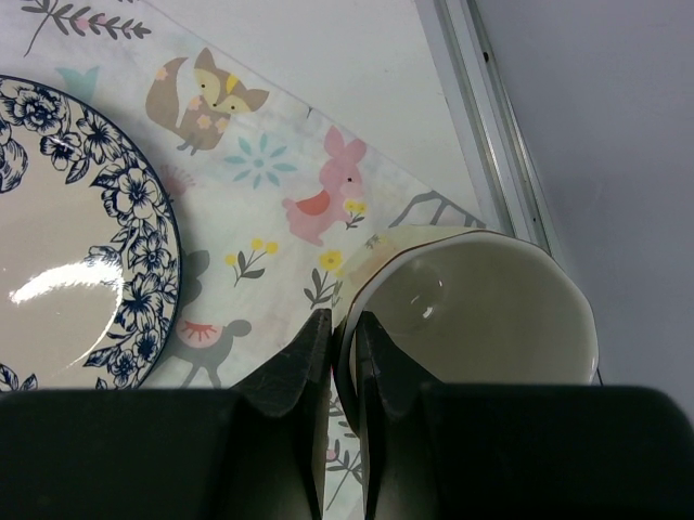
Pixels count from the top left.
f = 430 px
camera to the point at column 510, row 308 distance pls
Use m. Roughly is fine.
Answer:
0.17 m
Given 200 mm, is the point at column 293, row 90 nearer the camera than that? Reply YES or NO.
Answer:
NO
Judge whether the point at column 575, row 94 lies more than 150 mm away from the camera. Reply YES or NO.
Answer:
YES
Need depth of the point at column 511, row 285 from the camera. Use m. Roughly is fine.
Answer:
0.16 m
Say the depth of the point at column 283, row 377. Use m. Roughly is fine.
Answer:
0.09 m
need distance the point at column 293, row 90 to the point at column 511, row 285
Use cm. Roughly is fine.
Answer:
19 cm
